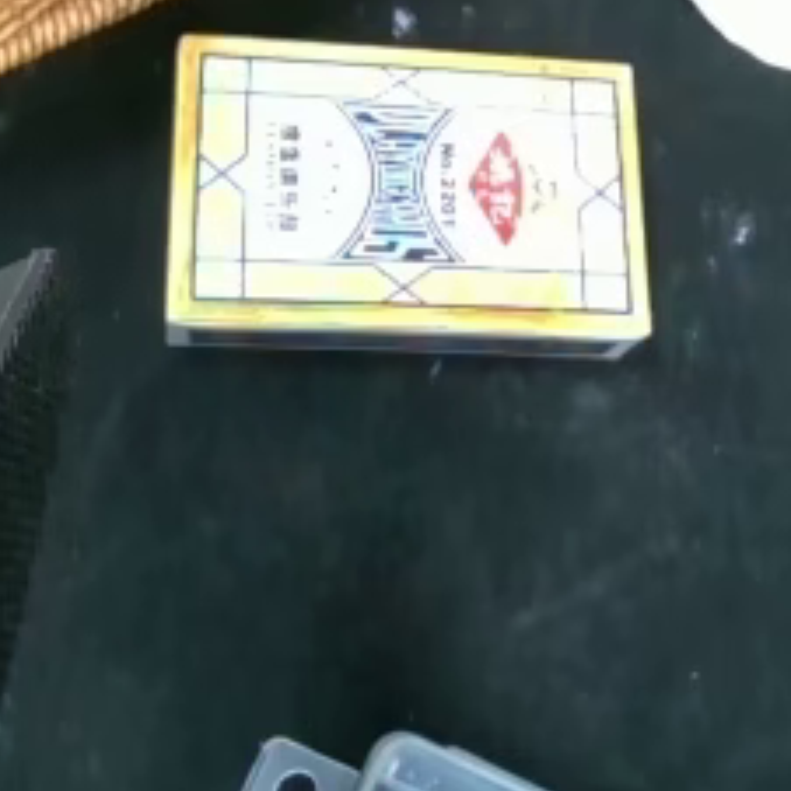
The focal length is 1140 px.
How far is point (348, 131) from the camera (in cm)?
22.9
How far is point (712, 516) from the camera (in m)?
0.235
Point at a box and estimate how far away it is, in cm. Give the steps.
Location: (407, 211)
Edge pixels: (174, 189), (639, 205)
Size in pixels = sqrt((639 - 174)^2 + (205 - 189)^2) = 465 px
Real size: about 9.4 cm
Distance = focal length * real size / size in pixels = 1140 * 9.4 / 465 = 23.0 cm
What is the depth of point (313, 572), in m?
0.221
